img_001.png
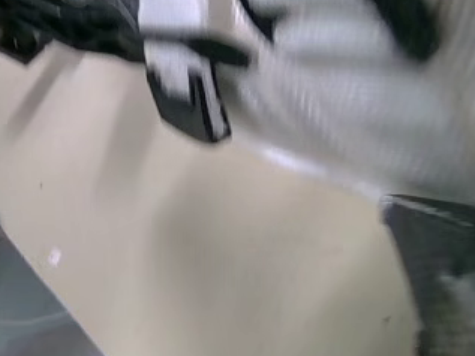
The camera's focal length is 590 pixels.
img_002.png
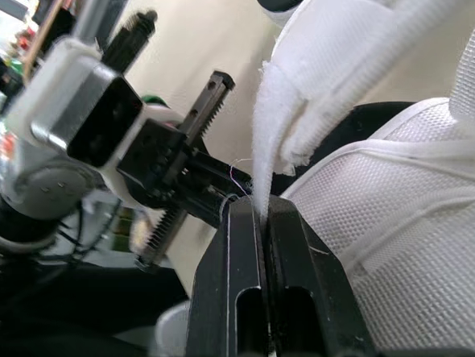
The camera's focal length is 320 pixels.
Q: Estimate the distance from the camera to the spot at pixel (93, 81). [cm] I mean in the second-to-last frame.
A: 19.0 cm.
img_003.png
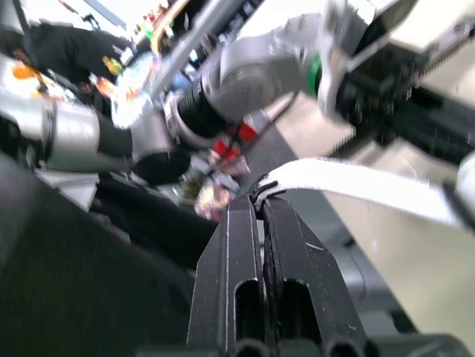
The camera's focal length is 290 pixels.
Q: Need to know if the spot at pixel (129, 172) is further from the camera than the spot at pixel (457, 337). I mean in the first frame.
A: Yes.
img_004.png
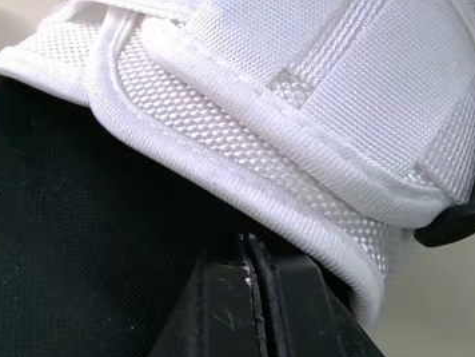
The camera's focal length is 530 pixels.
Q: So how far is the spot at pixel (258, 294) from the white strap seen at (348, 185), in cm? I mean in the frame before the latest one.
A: 4.0 cm.
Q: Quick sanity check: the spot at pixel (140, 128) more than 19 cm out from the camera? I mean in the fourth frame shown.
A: No.
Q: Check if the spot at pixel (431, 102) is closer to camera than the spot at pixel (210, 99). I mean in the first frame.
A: Yes.
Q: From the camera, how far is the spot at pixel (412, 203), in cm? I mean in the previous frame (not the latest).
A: 7.6 cm.
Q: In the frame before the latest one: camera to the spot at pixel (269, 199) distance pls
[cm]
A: 8.8 cm.
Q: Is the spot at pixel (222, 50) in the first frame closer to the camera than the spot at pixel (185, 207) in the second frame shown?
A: Yes.
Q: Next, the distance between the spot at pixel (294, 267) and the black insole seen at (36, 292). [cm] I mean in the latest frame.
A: 4.8 cm.
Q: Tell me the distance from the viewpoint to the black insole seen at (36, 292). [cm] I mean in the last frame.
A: 9.1 cm.
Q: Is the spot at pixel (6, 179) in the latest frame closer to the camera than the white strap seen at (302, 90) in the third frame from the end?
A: No.
